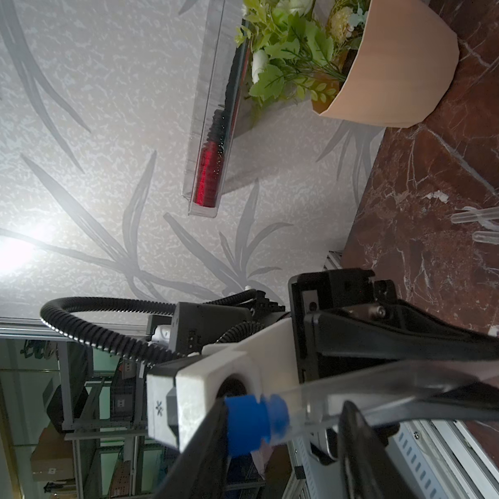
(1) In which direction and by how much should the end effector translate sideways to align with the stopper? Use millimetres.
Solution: 9 mm left
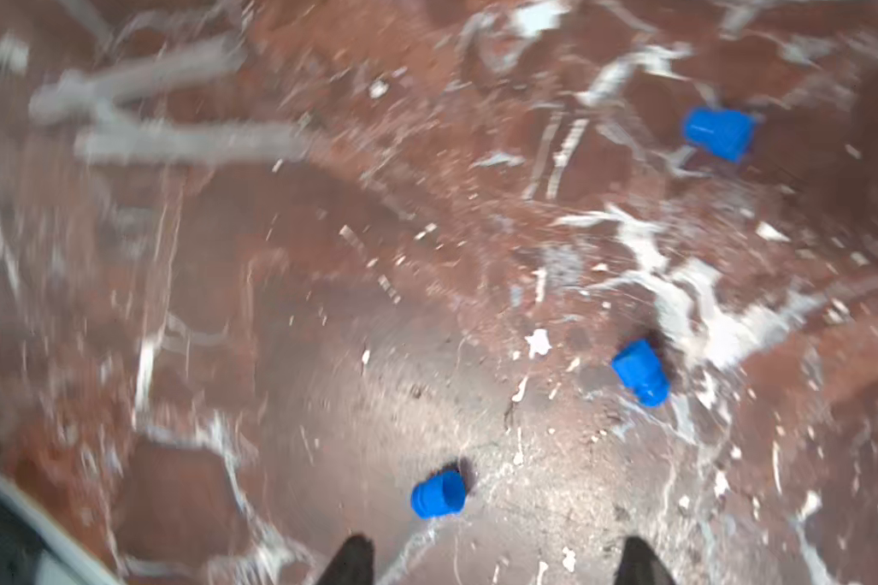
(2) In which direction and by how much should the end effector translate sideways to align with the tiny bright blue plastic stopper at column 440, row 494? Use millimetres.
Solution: 21 mm left
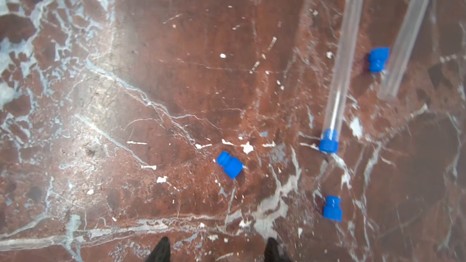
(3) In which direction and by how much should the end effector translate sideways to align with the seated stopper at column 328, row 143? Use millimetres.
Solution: 106 mm right
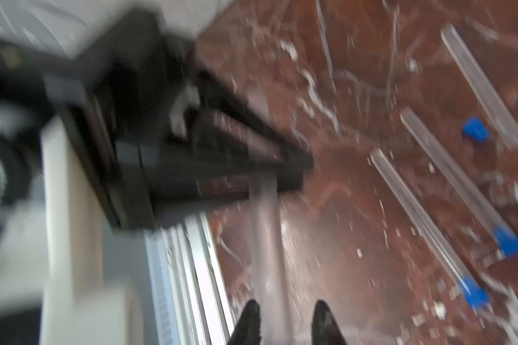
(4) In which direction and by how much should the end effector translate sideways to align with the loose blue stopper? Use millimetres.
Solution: 189 mm right
